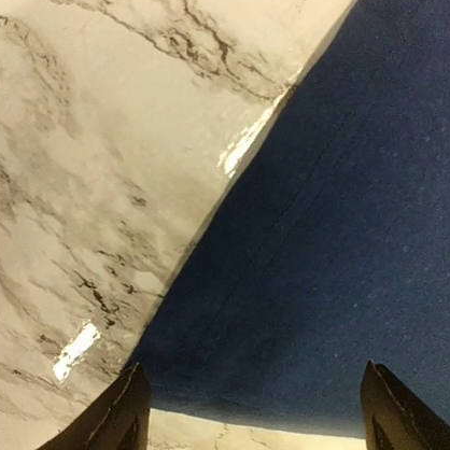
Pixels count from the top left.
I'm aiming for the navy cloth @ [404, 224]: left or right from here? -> right
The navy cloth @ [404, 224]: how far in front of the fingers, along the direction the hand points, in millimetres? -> 54
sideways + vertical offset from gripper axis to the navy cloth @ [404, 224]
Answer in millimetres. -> right: 58, then up: 23
